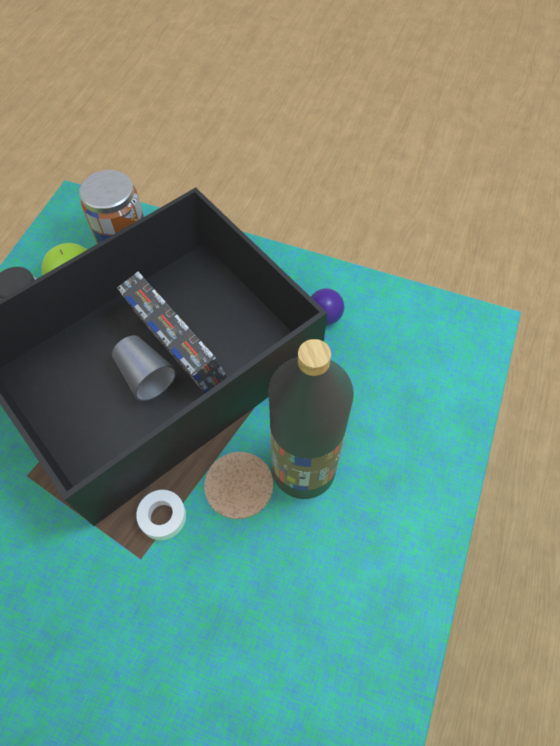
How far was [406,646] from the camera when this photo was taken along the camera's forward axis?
71.3 centimetres

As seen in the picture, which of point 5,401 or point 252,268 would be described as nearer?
point 5,401

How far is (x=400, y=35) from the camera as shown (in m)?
2.707

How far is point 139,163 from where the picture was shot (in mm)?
2321

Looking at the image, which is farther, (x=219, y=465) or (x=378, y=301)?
(x=378, y=301)

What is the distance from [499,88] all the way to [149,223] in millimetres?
2218

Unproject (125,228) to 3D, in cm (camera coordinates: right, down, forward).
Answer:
(-22.6, -21.1, 87.0)

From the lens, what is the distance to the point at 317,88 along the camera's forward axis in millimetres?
2532

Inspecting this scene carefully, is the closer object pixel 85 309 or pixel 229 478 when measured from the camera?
pixel 229 478

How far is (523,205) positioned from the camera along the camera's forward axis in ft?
7.253

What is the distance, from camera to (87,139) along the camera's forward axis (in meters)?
2.386

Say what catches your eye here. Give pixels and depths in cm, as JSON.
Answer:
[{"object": "cup", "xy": [142, 365], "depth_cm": 81.9}, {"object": "coaster", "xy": [238, 485], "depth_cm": 80.4}]

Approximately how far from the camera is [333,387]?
0.576 metres

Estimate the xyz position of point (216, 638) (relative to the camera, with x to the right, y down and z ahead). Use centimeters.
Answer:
(-7.6, 31.9, 71.7)

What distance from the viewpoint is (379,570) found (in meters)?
0.755

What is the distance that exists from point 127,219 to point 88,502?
0.415 m

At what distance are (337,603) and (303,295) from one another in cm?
39.9

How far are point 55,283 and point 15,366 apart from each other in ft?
0.486
